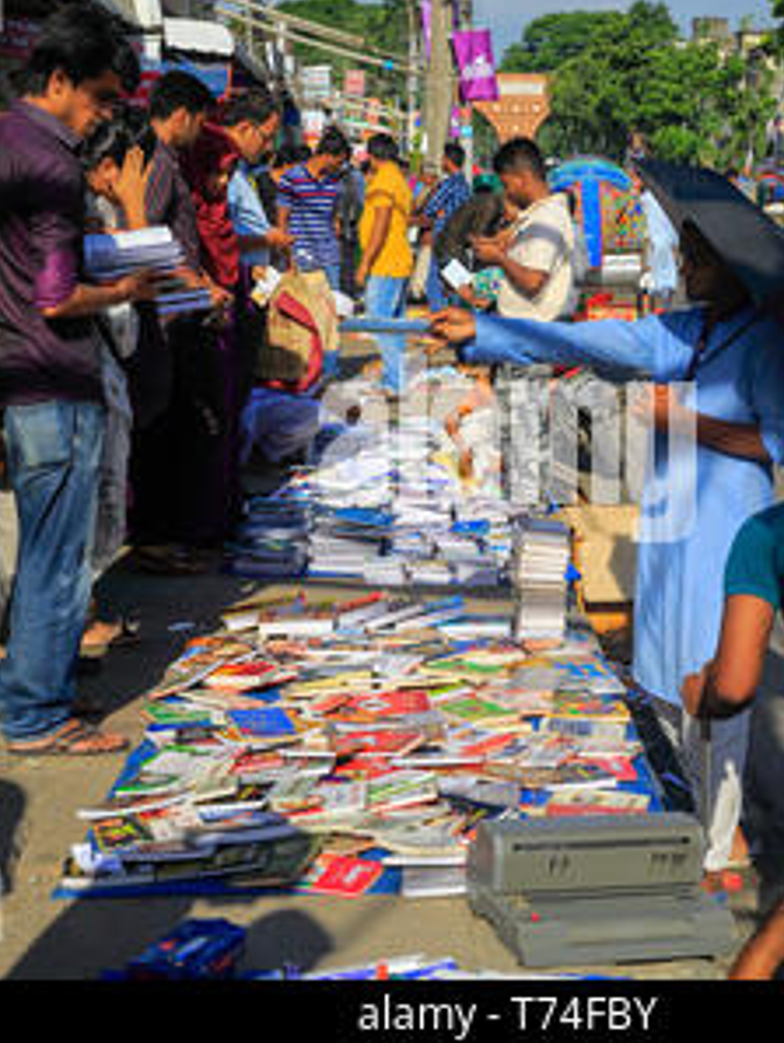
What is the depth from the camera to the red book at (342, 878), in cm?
387.1
